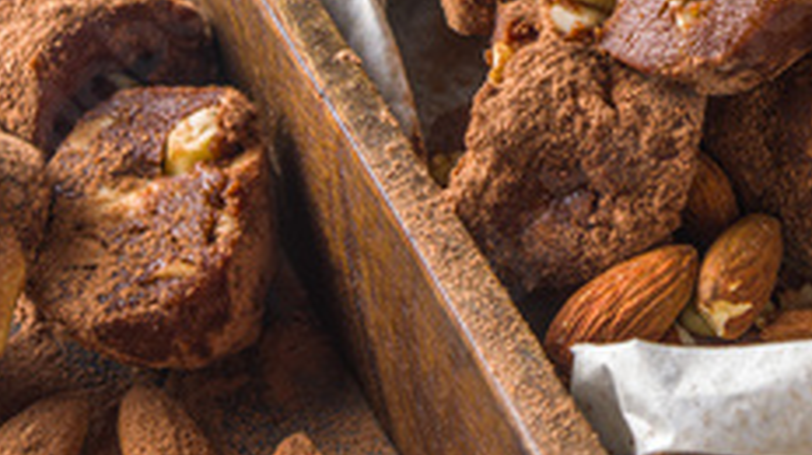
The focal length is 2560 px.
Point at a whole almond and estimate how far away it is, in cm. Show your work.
Pixel: (624, 302)
Opposite edges: (544, 348), (698, 260)
Apparent size = sqrt((698 - 544)**2 + (348 - 260)**2) = 177 px
True size ~ 2.2 cm
Distance from the camera = focal length * true size / apparent size = 2560 * 2.2 / 177 = 31.8 cm
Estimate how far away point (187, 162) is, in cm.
35.0
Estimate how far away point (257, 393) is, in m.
0.363
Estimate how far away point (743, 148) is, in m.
0.332
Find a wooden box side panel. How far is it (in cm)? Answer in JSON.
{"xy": [393, 271], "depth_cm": 32.7}
